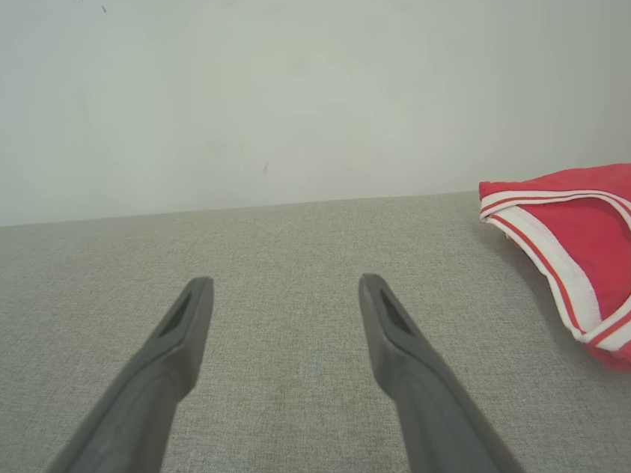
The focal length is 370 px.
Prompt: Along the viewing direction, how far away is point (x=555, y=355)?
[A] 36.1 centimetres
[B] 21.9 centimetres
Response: [B] 21.9 centimetres

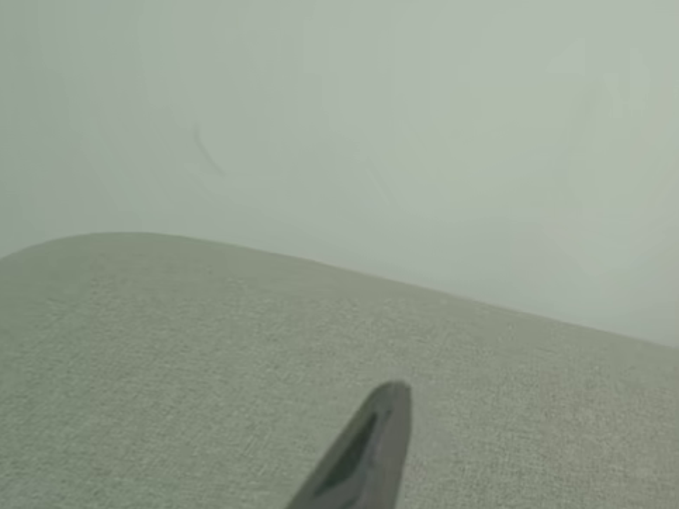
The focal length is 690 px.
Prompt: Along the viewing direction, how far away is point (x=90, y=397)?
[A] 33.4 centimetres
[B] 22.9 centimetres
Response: [A] 33.4 centimetres

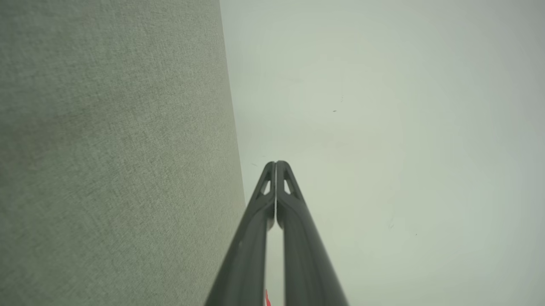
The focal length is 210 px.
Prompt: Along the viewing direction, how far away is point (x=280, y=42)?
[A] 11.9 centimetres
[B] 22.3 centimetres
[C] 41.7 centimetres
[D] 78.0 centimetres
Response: [C] 41.7 centimetres

